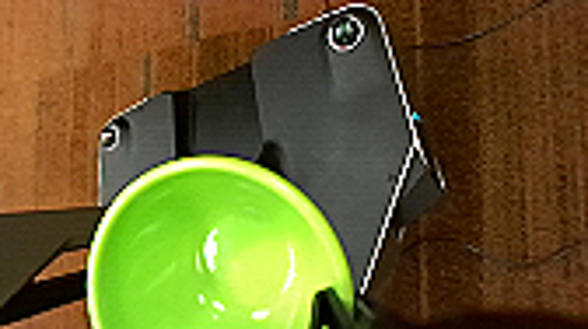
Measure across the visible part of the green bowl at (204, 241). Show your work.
True size ≈ 11.1 cm
Edge pixels: (96, 241), (337, 241)
Apparent size = 337 − 96 = 241 px
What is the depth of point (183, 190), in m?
0.159
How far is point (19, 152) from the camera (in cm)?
127.2
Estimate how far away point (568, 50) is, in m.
0.610
